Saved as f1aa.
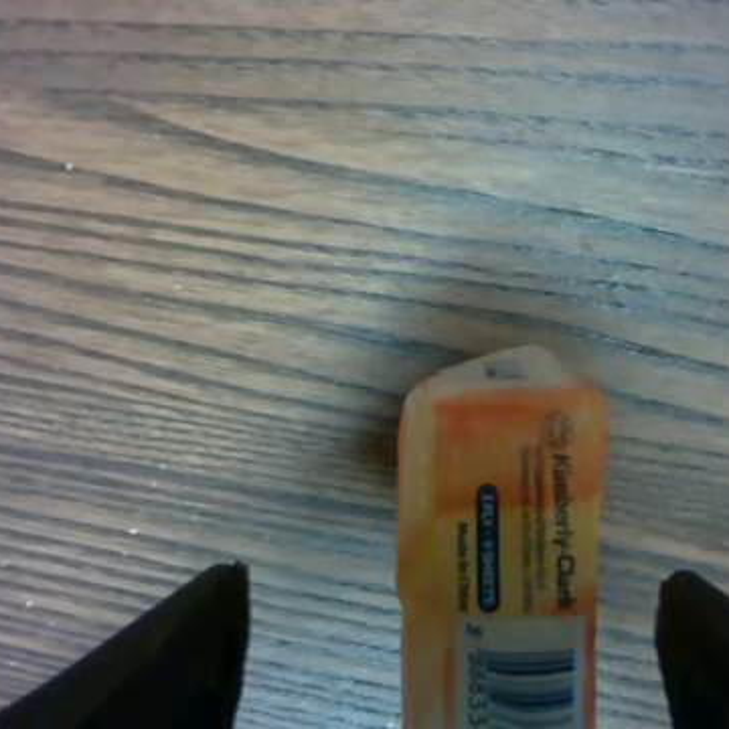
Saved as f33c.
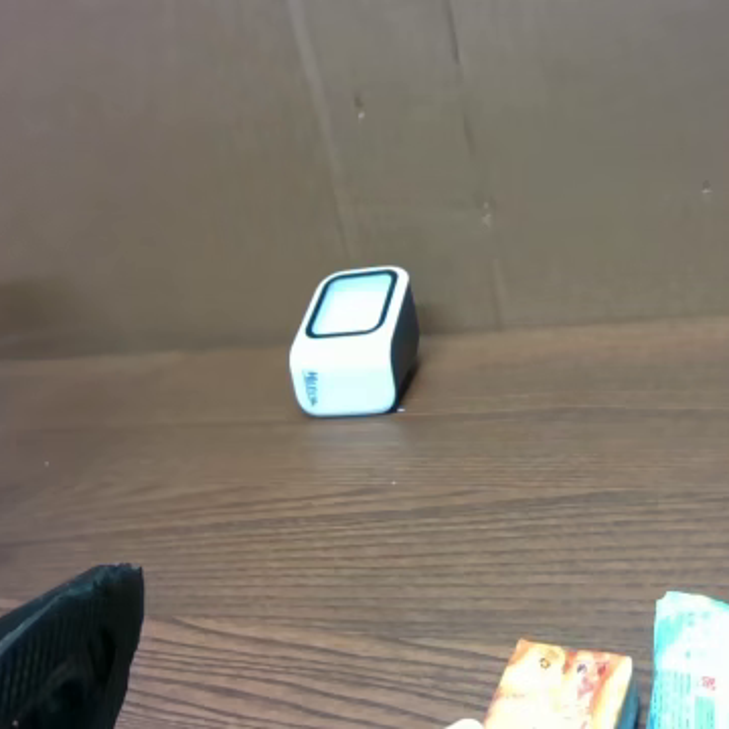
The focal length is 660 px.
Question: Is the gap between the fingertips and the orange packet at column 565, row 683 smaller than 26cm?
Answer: Yes

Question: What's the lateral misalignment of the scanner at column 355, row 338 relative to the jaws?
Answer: 9cm left

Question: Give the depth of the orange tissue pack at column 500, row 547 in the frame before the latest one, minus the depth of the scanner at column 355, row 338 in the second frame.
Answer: -46cm

